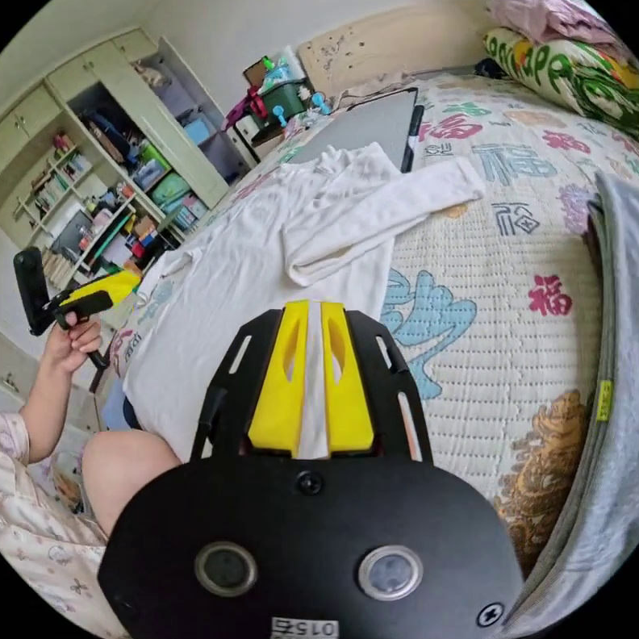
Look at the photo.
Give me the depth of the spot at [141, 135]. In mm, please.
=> 1917mm.
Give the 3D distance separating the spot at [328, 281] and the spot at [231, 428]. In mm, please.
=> 303mm.
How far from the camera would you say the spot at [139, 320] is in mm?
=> 823mm.
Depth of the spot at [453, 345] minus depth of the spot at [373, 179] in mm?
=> -216mm.
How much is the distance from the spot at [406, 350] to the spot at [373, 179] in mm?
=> 410mm.
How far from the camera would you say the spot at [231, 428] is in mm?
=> 62mm.
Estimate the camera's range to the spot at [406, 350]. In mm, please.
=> 273mm.
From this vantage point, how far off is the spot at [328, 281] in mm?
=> 349mm.
